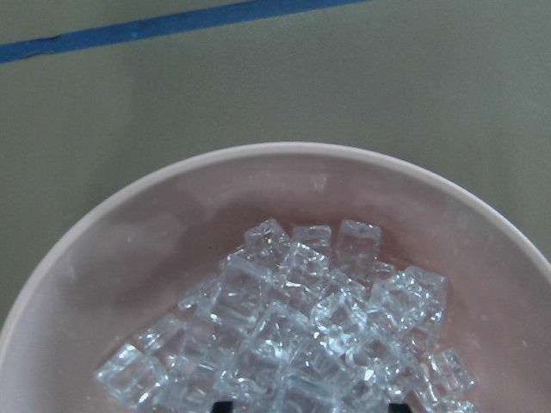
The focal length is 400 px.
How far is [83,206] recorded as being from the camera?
22.5 centimetres

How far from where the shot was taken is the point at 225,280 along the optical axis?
0.183 metres

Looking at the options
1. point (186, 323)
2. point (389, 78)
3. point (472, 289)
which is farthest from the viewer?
point (389, 78)

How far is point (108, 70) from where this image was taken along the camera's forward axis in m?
0.220

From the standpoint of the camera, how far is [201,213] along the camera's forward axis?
0.547ft

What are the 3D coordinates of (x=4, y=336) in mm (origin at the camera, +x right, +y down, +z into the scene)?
(-88, 43, 128)

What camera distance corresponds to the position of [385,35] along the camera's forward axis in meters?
0.215

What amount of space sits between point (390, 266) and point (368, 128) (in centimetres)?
7.7

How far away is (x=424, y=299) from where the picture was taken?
171mm

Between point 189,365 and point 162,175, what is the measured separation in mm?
101

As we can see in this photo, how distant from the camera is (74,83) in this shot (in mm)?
221

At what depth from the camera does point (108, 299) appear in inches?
6.71

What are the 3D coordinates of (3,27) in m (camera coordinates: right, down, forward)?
(-0.153, -0.099, 0.220)

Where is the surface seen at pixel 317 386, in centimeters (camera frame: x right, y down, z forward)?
(1.7, 7.5, 16.5)

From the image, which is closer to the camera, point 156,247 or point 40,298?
point 40,298

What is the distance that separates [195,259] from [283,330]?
0.193 feet

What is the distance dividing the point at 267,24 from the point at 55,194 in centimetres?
15.2

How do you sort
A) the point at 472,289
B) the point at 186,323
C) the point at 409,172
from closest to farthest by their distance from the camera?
the point at 409,172 < the point at 472,289 < the point at 186,323

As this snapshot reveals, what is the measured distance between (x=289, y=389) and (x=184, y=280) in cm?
7.5

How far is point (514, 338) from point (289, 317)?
3.48 inches

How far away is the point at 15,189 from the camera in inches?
8.90

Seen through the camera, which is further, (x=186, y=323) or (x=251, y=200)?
(x=186, y=323)
